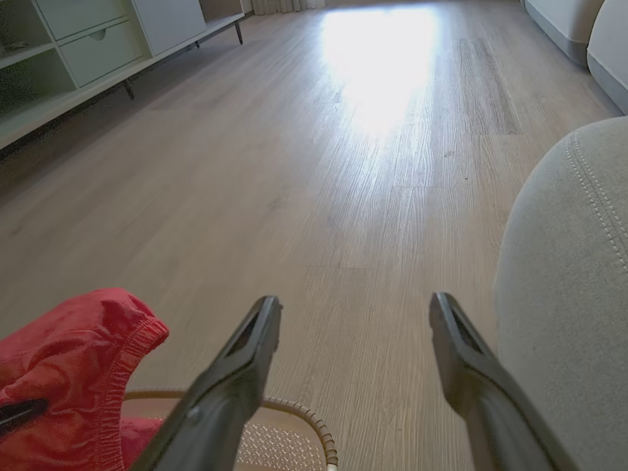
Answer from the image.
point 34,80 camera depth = 4.3ft
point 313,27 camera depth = 8.0ft
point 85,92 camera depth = 4.3ft
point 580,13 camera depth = 3.9ft
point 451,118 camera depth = 3.7ft
